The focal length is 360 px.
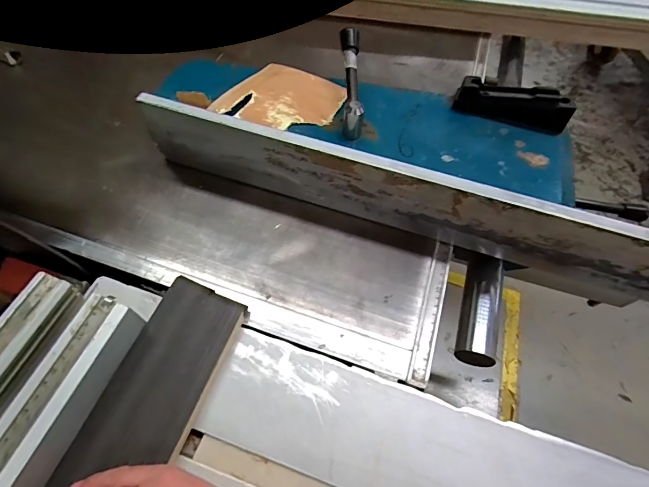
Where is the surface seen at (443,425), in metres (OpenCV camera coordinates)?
(0.110, 0.168, 0.333)

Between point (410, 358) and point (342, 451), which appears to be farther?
point (410, 358)

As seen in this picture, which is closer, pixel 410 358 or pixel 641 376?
pixel 410 358

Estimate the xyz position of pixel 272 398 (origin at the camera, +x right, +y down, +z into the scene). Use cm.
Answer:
(-4.8, 14.5, 33.7)

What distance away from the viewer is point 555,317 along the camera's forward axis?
1261 mm

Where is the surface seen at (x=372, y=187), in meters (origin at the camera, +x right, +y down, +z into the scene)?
(0.052, -0.061, 0.392)

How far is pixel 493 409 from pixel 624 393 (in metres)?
0.429

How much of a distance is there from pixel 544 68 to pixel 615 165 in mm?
685

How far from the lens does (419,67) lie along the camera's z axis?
1.893 ft

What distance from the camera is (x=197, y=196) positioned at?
0.445 m

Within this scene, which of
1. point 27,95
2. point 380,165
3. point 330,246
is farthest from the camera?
point 27,95

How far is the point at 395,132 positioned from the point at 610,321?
1.287 metres

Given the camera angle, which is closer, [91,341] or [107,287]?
[91,341]

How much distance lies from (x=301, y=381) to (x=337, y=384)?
34 mm

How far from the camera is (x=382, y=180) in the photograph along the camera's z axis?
379 millimetres

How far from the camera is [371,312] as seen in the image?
38.3 cm

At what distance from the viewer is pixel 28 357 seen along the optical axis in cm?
29.0

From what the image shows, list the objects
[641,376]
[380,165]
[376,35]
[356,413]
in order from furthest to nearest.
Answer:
[641,376]
[376,35]
[380,165]
[356,413]

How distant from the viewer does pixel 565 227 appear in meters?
0.351

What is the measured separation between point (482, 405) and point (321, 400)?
3.300 feet

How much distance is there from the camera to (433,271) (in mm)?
412

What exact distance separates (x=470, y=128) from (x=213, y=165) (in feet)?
1.072

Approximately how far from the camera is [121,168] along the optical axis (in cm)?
47.1
